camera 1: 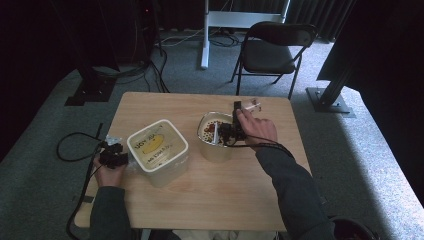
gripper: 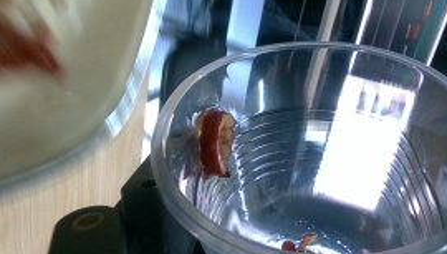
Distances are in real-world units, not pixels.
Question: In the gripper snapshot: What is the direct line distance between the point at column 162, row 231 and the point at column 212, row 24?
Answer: My estimate is 2.02 m.

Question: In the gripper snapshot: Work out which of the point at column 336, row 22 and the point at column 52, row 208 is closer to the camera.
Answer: The point at column 52, row 208 is in front.

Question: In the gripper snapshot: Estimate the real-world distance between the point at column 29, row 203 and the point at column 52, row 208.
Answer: Roughly 0.03 m.

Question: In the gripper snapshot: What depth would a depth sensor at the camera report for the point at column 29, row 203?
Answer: It's 0.30 m away.

